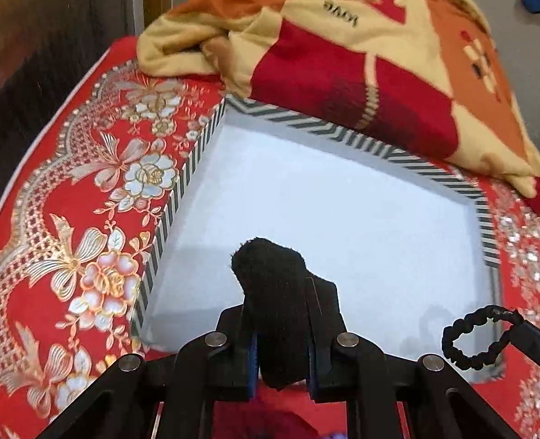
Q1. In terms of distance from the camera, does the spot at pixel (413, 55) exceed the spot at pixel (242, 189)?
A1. Yes.

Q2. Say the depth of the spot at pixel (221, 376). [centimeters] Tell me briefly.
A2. I'd estimate 6.9 centimeters.

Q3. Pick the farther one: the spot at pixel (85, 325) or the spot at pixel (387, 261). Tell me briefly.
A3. That would be the spot at pixel (387, 261).

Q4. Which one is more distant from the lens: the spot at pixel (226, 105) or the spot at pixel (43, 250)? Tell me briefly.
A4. The spot at pixel (226, 105) is further.

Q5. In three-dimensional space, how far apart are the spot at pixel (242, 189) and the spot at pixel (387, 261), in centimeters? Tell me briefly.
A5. My estimate is 14.9 centimeters.

